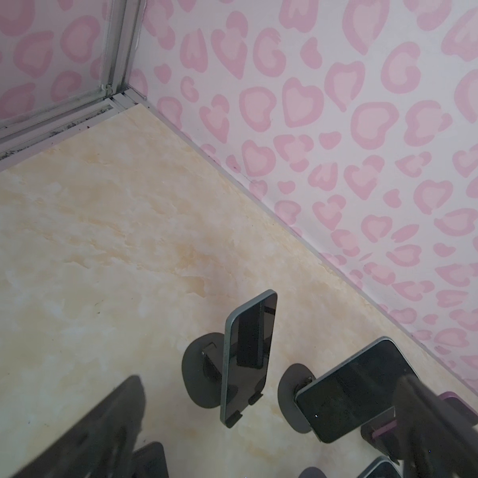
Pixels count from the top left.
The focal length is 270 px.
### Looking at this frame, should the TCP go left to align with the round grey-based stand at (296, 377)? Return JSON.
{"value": false}

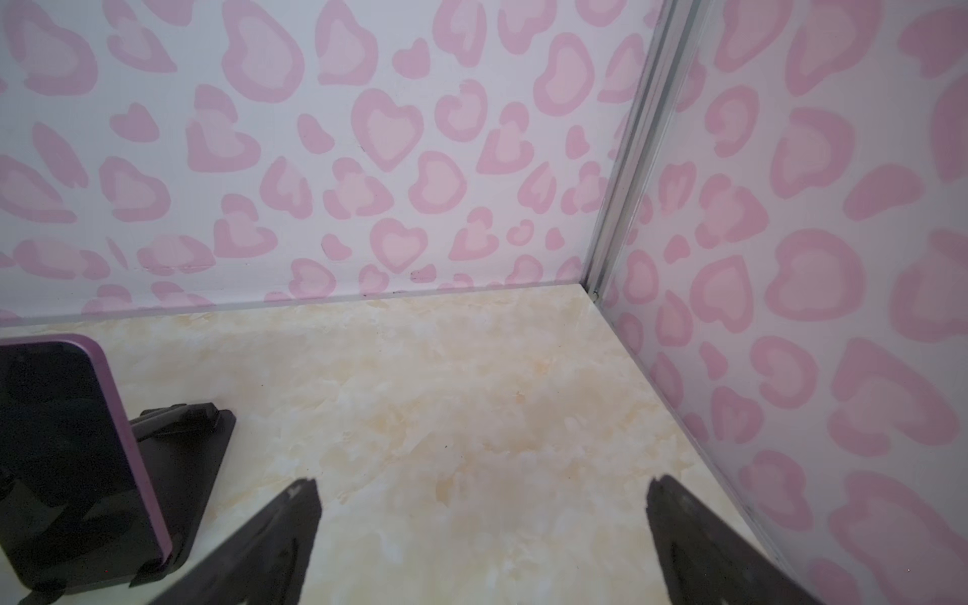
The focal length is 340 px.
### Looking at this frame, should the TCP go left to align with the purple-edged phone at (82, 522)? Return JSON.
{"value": true}

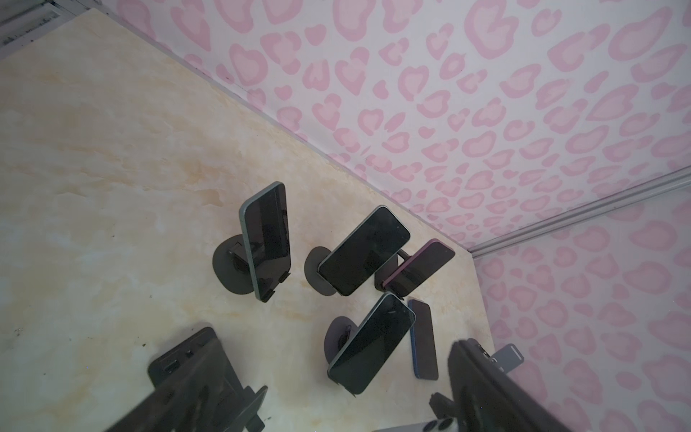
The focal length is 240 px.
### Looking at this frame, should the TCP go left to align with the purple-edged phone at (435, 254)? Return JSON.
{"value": false}

